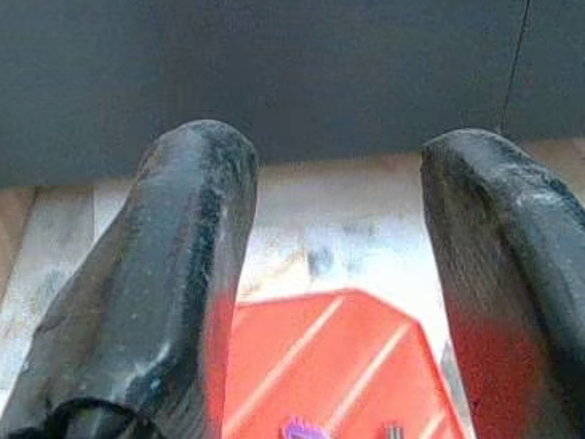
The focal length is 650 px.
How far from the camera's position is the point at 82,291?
64 millimetres

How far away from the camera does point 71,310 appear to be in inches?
2.53

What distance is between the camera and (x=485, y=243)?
0.073 m

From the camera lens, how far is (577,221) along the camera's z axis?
6.7 centimetres

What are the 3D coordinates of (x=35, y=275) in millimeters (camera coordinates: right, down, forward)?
(-442, 94, 1106)

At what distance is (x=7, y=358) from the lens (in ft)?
3.231

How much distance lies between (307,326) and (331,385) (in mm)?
50

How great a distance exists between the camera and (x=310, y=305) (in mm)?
471

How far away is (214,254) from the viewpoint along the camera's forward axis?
0.220 feet

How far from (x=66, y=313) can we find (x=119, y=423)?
0.039 feet

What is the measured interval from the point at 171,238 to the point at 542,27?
2.895ft

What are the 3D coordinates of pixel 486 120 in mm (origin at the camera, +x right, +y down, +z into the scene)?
(281, -146, 928)

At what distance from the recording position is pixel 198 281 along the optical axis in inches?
2.48

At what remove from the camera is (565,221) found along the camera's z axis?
67mm

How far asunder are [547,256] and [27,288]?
113.1 cm

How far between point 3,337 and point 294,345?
0.731m

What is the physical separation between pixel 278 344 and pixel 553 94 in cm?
65.9

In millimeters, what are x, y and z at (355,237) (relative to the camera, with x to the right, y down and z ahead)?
(108, 29, 1146)
